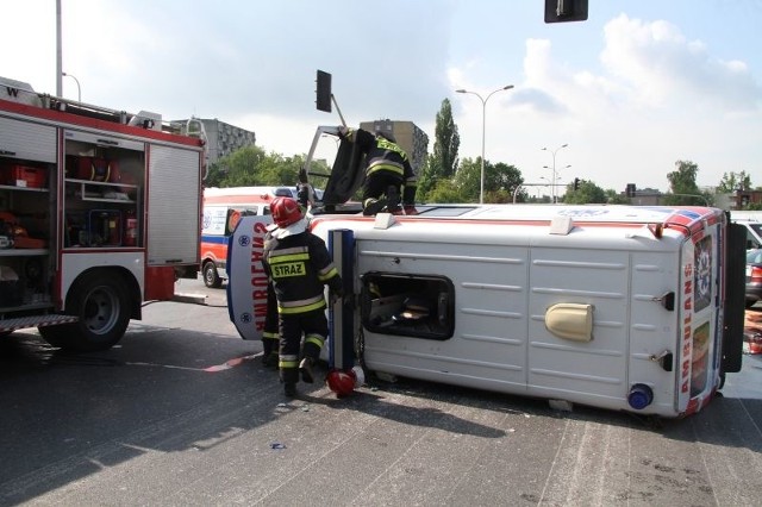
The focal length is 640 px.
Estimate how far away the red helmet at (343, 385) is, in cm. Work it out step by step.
Edges: (326, 383), (357, 383)
True size ≈ 27.5 cm
Apparent size = 357 − 326 = 31 px
Depth = focal length × true size / apparent size = 640 × 27.5 / 31 = 567.7 cm
